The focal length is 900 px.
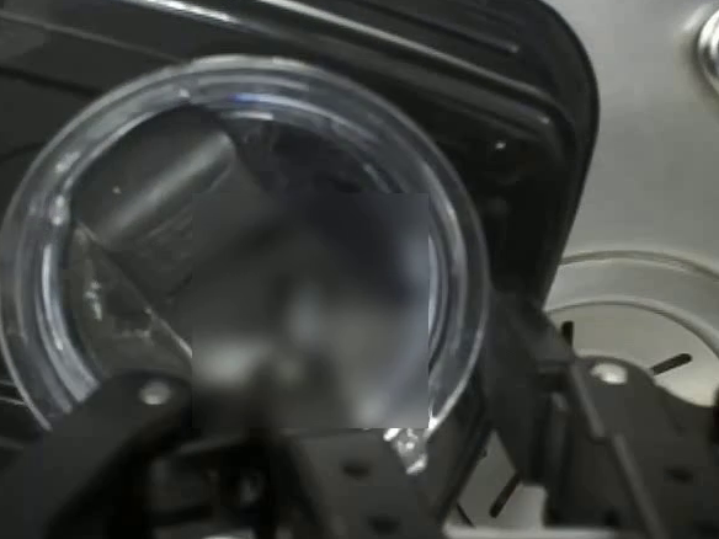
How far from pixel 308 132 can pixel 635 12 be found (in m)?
0.103

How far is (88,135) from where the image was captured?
0.151 metres

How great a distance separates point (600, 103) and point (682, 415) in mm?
114

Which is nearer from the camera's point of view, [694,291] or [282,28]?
[282,28]

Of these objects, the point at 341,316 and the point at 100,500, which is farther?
the point at 341,316

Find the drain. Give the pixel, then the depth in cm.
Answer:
(685,320), 24.3 cm

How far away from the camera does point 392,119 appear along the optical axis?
155 millimetres

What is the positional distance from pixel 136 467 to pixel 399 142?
0.075m

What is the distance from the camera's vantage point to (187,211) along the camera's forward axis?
0.501 ft

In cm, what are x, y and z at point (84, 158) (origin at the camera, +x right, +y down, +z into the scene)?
(-4.8, -1.9, 15.1)

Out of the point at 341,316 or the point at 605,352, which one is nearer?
the point at 341,316

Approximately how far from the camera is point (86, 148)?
0.151 m

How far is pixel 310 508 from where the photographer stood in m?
0.094

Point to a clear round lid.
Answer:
(154,183)

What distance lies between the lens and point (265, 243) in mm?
156

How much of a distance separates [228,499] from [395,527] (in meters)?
0.037

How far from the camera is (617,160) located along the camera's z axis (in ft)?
0.749

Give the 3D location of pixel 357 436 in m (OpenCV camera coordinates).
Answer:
(0.000, 0.019, 0.107)

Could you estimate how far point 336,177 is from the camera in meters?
0.157
